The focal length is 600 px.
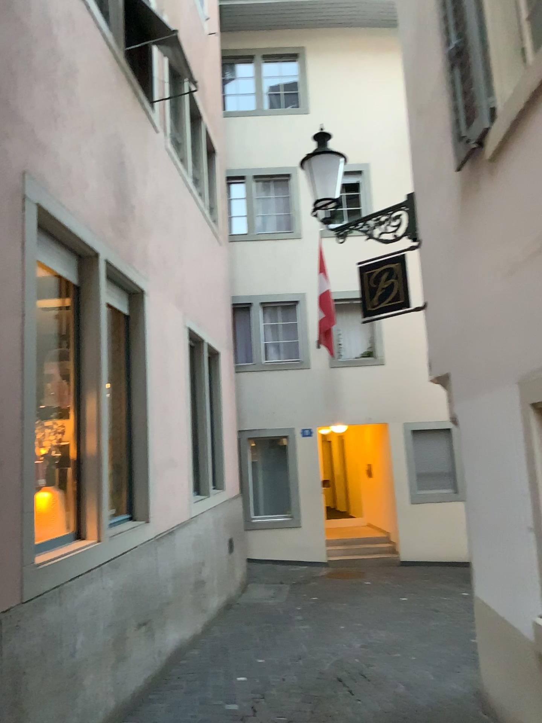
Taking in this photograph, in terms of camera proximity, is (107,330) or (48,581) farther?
(107,330)

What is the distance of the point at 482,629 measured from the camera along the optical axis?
3.87 m

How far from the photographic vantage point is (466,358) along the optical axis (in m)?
3.98

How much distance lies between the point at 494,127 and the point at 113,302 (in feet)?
9.84

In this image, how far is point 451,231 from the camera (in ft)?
13.8

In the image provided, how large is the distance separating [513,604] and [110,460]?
2.88 m

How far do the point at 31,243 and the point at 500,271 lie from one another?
2609 millimetres

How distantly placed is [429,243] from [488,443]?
6.11 ft

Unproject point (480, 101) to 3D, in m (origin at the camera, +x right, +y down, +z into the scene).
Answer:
(1.13, -1.35, 3.23)

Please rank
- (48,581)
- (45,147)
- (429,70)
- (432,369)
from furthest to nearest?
(432,369), (429,70), (45,147), (48,581)

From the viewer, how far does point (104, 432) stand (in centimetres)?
430

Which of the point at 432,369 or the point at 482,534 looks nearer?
the point at 482,534

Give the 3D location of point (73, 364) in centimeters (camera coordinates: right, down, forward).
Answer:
(-140, 8, 428)

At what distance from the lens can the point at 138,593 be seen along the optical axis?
4.50m

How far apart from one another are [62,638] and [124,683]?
105 cm

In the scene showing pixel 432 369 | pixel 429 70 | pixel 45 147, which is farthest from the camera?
pixel 432 369

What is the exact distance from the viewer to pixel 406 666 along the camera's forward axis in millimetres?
4750

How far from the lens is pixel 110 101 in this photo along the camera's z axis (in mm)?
4949

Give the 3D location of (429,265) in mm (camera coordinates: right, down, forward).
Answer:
(1259, -697, 4754)

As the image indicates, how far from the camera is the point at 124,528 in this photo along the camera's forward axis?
4574mm

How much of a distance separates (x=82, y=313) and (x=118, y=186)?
1243mm

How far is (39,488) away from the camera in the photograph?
12.8 ft
